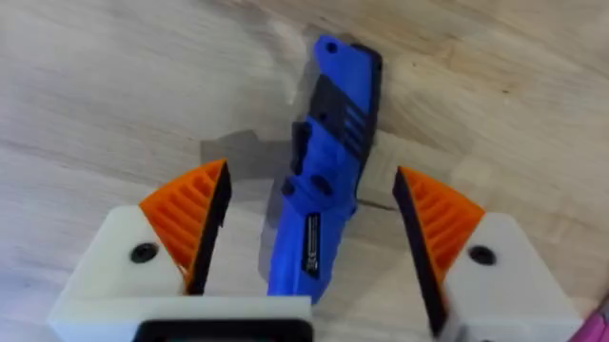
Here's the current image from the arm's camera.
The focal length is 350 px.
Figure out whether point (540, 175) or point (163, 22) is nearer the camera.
Point (163, 22)
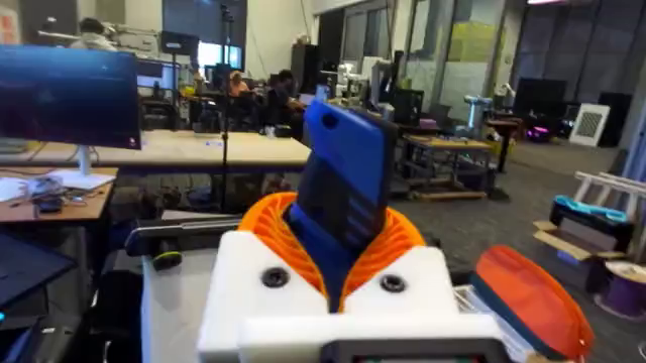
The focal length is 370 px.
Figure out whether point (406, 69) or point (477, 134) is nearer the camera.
Point (477, 134)
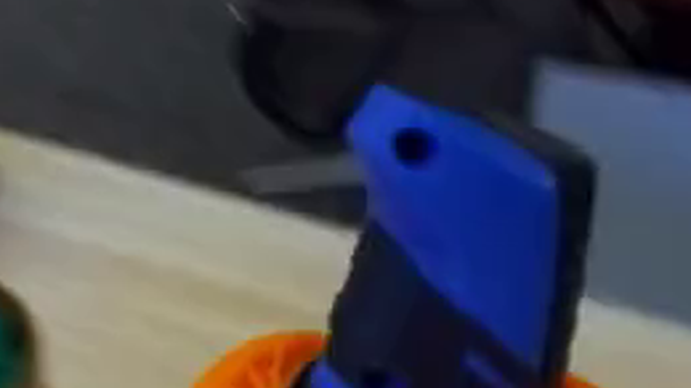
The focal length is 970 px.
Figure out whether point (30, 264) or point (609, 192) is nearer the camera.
Point (30, 264)
